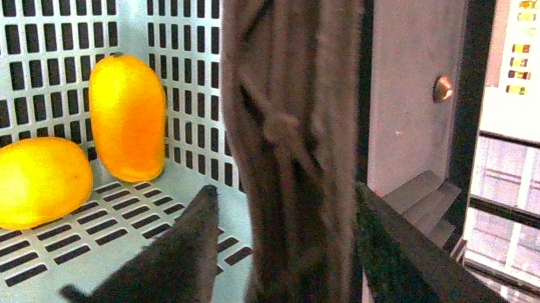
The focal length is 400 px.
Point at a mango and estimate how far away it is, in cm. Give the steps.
Position in the image: (127, 118)
Opposite edges: (127, 55), (127, 182)
Apparent size = 182 - 55 = 127 px
Real size ≈ 10.9 cm
Depth = focal length × real size / apparent size = 400 × 10.9 / 127 = 34.3 cm
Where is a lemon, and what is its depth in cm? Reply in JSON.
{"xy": [27, 182], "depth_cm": 27.4}
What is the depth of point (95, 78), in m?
0.316
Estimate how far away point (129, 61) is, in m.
0.317
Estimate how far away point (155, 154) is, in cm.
34.7
